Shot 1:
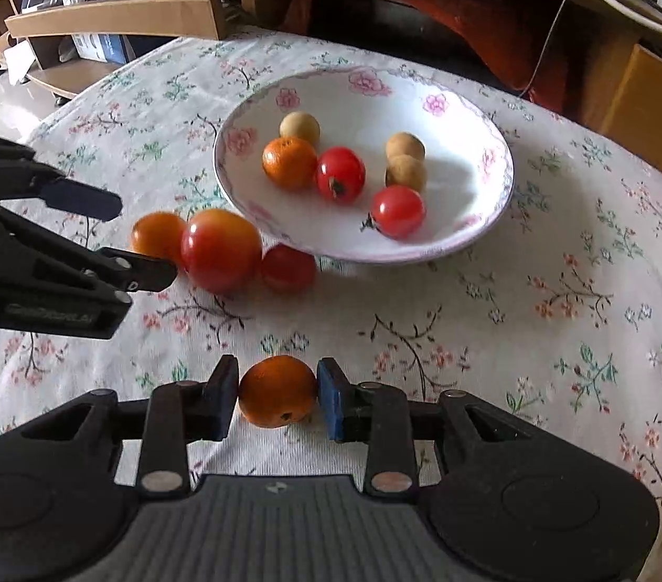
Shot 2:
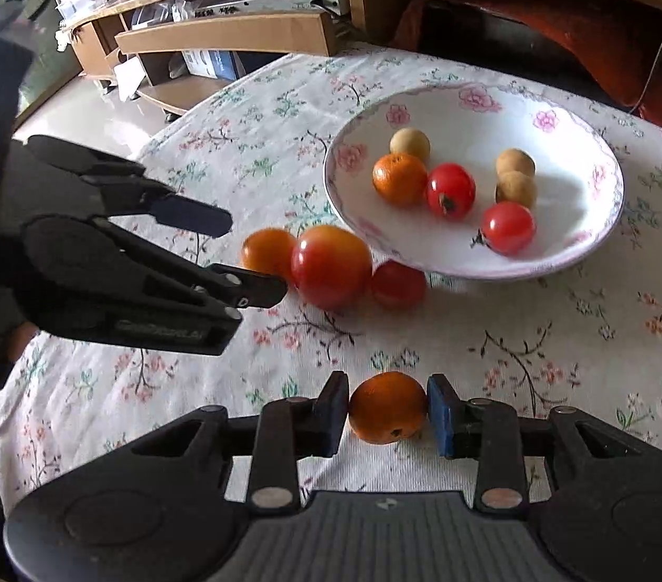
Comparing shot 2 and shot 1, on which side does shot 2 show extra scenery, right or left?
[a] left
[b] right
a
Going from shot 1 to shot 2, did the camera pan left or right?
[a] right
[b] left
b
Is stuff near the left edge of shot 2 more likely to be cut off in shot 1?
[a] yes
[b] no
a
